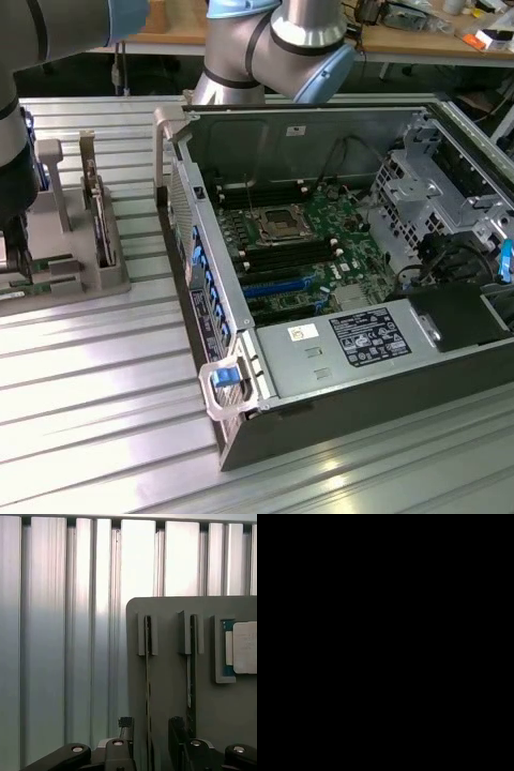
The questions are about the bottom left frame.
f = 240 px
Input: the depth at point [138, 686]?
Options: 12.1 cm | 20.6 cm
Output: 20.6 cm
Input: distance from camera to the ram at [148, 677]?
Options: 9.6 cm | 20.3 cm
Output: 20.3 cm
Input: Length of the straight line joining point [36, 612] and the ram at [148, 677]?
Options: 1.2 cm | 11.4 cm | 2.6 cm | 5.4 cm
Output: 11.4 cm
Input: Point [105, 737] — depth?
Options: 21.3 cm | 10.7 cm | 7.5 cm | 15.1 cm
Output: 21.3 cm
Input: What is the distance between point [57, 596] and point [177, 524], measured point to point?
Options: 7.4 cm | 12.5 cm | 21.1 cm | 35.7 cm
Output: 12.5 cm
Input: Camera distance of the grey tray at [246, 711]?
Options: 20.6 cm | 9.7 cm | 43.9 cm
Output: 20.6 cm
